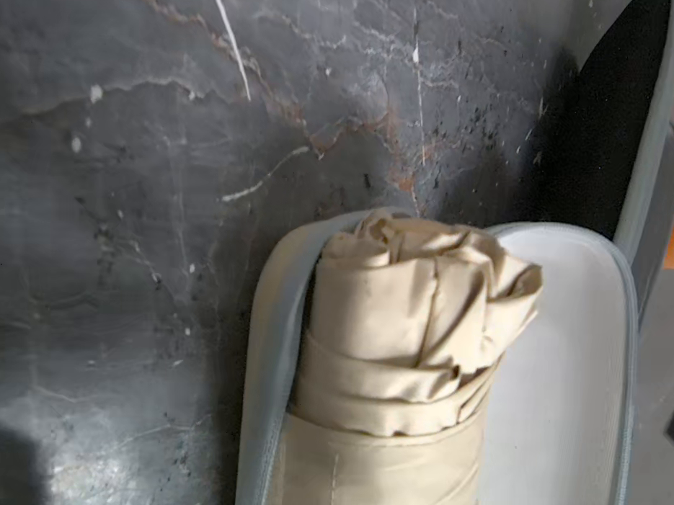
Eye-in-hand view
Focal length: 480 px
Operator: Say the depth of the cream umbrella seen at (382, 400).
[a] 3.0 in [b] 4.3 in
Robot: b
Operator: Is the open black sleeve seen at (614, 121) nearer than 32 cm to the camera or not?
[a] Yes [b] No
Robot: a
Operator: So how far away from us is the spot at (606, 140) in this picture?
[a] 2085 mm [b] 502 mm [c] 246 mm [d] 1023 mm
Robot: c
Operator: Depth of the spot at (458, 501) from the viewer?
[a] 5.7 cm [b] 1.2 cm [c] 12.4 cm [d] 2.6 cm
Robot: c
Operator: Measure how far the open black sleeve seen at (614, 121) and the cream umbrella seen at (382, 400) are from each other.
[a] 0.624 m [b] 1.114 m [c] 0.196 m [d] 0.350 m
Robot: c
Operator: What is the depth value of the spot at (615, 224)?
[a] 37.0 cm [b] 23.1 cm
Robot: b
